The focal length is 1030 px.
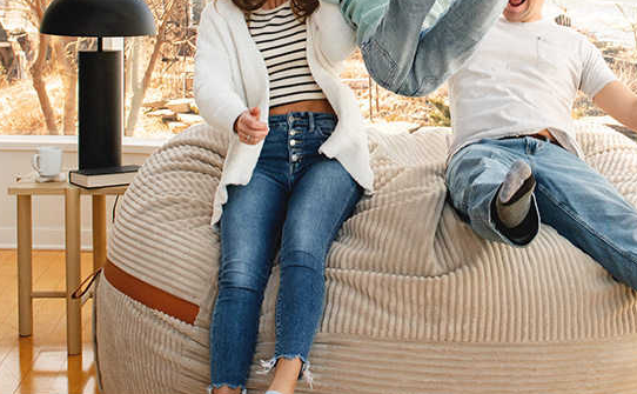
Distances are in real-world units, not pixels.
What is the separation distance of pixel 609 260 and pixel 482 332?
0.31 m

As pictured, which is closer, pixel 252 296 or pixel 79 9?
pixel 252 296

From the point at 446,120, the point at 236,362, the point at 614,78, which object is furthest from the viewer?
the point at 446,120

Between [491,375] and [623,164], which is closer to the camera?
[491,375]

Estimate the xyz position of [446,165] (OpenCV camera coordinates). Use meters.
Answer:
(0.33, -0.08, 2.67)

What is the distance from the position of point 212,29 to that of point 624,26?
1.77m

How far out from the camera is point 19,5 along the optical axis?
4.78m

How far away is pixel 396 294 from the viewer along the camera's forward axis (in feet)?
7.17

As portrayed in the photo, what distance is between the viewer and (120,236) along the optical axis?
2580 millimetres

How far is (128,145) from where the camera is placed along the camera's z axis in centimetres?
464

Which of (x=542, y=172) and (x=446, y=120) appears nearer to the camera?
(x=542, y=172)

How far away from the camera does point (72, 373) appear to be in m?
2.95

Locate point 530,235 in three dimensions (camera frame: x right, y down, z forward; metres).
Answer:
(0.43, 0.08, 2.09)

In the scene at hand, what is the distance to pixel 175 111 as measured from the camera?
15.9 ft

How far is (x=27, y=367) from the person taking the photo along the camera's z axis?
300 cm

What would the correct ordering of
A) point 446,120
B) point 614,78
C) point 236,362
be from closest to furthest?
1. point 236,362
2. point 614,78
3. point 446,120

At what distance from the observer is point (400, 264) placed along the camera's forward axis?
2.25 m

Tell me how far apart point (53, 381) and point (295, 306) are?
1.11 meters

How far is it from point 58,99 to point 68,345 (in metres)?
2.02

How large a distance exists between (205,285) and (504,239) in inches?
25.9

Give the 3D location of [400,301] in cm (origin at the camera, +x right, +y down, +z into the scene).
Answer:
(17, 22, 218)

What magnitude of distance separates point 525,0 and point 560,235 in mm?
728

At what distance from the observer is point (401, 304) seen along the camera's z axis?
85.7 inches
